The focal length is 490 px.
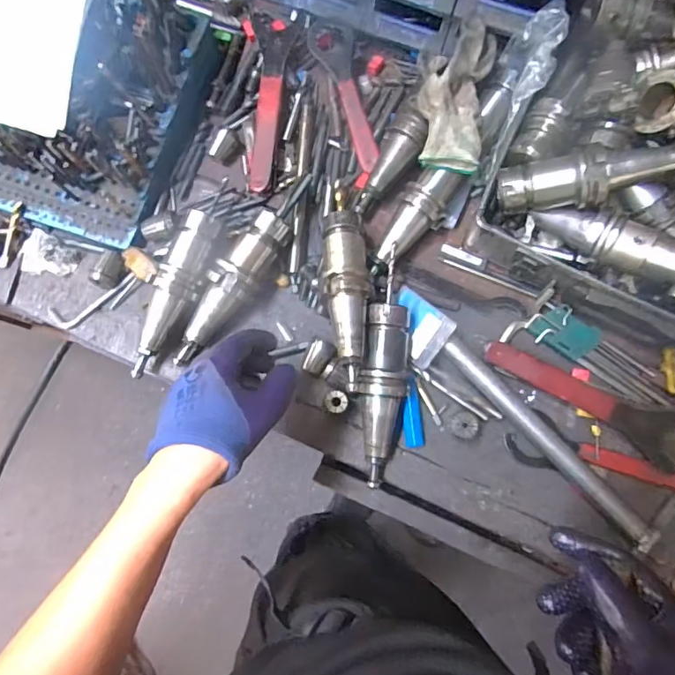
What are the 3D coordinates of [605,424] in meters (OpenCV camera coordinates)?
(0.300, 0.097, 0.543)

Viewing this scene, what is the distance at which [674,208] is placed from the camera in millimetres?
490

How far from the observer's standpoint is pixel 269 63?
0.603 m

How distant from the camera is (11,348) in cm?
132.7

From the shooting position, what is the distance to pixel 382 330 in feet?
1.715

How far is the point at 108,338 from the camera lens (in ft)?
1.877

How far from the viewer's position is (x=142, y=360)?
54.3 cm

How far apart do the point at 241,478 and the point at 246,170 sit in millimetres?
911

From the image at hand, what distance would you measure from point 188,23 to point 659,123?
1.747 feet

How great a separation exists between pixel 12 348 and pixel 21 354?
0.027 m

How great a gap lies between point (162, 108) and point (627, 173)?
1.655ft

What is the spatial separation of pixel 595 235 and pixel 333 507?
98.0cm

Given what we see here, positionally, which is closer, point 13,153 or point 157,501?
point 157,501

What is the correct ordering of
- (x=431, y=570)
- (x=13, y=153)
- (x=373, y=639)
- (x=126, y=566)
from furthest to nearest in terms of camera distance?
(x=431, y=570)
(x=13, y=153)
(x=373, y=639)
(x=126, y=566)

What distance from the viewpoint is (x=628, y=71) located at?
1.672 ft

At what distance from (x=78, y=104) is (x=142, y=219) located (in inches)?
5.43

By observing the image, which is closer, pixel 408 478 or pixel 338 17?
pixel 408 478

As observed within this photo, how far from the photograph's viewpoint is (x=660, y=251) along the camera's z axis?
465 millimetres

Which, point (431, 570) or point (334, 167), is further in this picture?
point (431, 570)

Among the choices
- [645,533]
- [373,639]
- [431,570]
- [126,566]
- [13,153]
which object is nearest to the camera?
[126,566]

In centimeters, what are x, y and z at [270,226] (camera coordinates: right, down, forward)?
(-7.4, -12.3, 54.3)

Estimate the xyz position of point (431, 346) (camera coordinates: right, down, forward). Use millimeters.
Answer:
(103, 10, 536)

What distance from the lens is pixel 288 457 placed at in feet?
4.231
